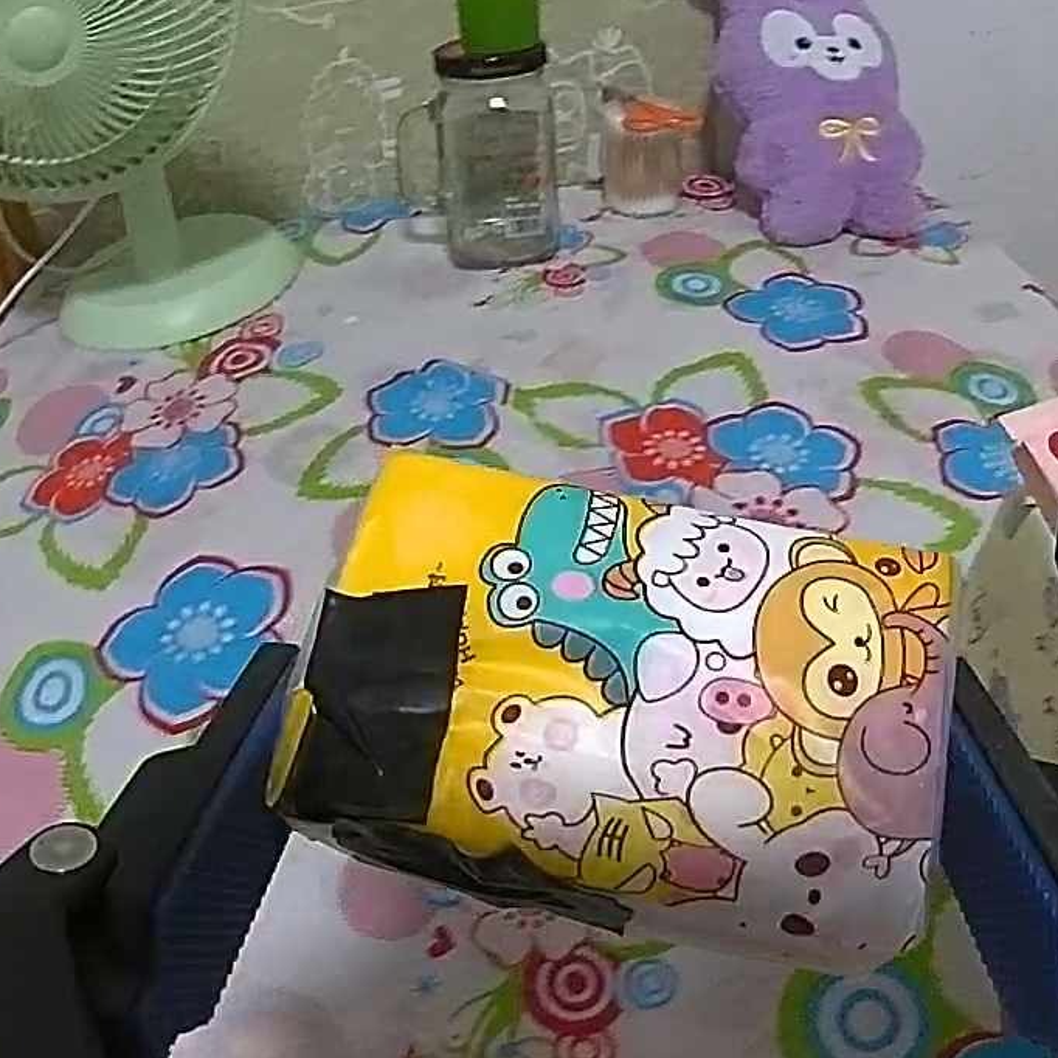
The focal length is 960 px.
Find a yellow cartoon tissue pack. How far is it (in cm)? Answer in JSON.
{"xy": [644, 703], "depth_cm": 9.9}
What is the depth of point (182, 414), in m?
0.481
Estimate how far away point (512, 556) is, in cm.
11.0
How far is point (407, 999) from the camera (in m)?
0.230
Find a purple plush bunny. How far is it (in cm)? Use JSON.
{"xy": [822, 115], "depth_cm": 60.7}
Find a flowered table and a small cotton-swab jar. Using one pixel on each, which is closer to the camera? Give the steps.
Flowered table: pixel (441, 413), depth ≈ 47.4 cm
Small cotton-swab jar: pixel (652, 155), depth ≈ 64.9 cm
Comparison: 47.4 < 64.9
Answer: flowered table
